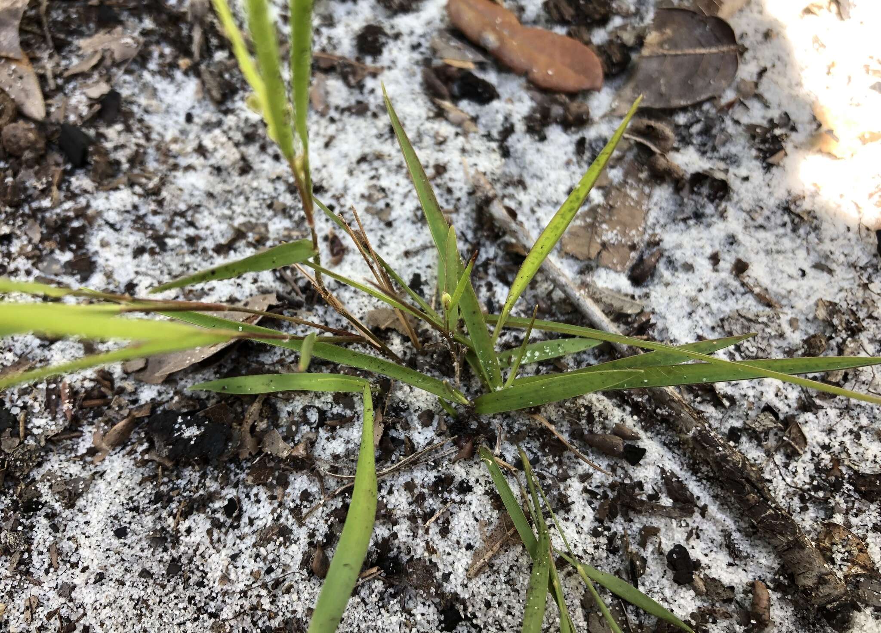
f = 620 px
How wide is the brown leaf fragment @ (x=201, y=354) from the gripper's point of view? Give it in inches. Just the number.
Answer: 0.4
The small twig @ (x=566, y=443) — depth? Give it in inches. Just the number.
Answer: 6.0
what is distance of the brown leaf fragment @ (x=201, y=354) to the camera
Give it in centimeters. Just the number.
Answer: 15.5
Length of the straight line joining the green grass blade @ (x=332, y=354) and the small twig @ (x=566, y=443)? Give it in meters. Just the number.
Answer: 0.061
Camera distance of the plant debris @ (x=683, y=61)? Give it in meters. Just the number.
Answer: 0.190
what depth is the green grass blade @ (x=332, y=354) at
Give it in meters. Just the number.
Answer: 0.144
